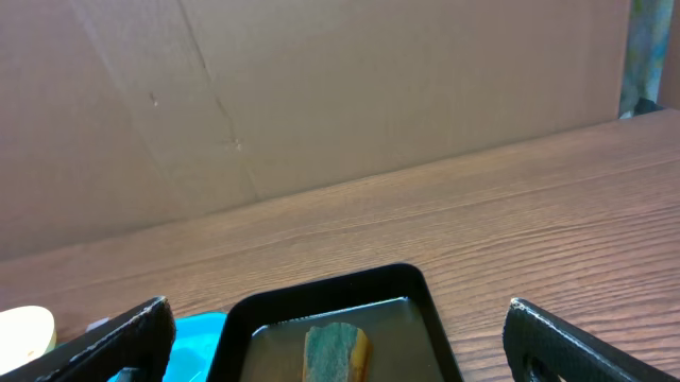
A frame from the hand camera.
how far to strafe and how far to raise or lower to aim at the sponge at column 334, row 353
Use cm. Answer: 0.3 centimeters to the left; 15.9 centimeters down
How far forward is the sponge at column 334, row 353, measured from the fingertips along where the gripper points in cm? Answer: around 12.0 centimeters
